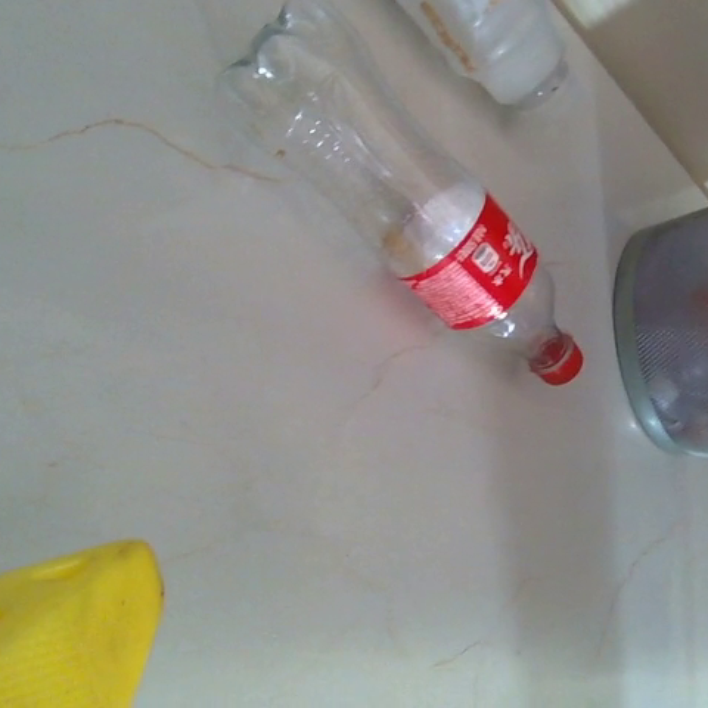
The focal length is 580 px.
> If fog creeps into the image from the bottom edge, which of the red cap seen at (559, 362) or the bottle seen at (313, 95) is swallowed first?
the red cap
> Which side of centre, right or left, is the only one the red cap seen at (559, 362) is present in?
right
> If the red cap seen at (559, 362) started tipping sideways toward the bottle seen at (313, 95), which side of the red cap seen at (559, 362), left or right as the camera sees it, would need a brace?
left
